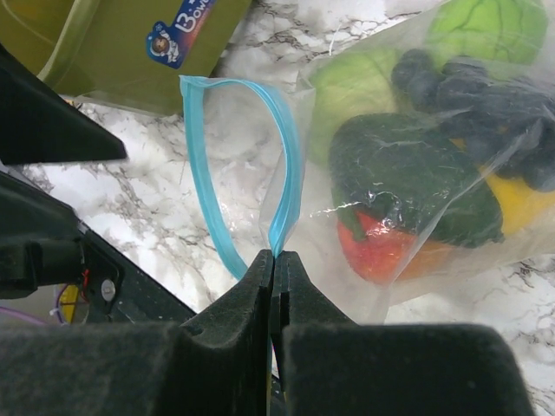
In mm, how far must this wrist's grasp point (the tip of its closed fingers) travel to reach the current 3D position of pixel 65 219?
93

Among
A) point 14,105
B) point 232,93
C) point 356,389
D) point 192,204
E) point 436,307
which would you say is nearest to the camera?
point 356,389

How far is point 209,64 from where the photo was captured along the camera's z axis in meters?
0.380

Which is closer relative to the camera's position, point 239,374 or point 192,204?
point 239,374

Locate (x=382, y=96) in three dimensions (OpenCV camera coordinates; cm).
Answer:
(6.2, -6.6, 21.9)

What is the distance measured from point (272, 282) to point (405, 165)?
0.114 metres

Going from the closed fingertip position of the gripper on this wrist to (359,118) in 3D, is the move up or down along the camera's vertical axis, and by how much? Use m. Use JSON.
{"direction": "up", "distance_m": 0.072}

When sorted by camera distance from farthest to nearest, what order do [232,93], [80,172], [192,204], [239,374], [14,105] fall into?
1. [80,172]
2. [192,204]
3. [232,93]
4. [14,105]
5. [239,374]

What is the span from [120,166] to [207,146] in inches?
6.43

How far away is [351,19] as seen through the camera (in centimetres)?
32.9

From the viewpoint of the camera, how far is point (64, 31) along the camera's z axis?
27.2 centimetres

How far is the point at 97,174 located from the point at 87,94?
9.85 inches

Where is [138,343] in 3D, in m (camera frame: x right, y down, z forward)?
(-0.012, 0.012, 0.033)

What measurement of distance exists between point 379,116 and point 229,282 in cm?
25.3

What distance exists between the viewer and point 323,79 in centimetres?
25.2

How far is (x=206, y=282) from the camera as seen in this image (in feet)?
1.370

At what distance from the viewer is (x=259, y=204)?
1.245ft

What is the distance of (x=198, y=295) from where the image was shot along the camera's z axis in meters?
0.425

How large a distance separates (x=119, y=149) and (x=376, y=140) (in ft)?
0.483

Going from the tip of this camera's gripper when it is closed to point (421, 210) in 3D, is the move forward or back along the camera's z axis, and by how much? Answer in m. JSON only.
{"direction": "forward", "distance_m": 0.039}

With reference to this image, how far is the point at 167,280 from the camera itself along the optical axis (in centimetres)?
45.5

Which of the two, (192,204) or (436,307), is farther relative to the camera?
(192,204)

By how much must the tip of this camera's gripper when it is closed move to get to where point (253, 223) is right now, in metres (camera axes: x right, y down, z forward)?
(-0.024, -0.004, 0.235)

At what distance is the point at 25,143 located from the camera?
0.717 ft

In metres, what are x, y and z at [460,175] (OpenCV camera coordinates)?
(0.092, -0.016, 0.184)

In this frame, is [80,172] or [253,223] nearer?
[253,223]
